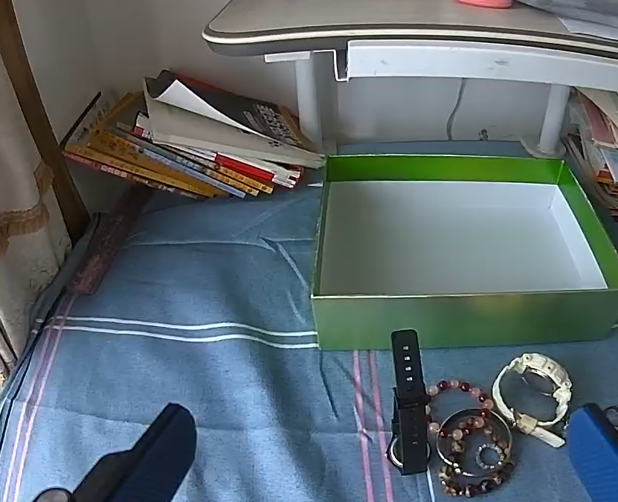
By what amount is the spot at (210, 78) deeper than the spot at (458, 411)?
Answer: Approx. 277 mm
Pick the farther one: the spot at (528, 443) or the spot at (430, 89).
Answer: The spot at (430, 89)
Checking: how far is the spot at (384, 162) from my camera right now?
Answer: Approx. 491 mm
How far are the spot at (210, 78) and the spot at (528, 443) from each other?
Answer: Approx. 596 mm
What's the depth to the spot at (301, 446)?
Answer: Approx. 333 mm
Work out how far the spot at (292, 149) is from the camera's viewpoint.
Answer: Approx. 545 mm
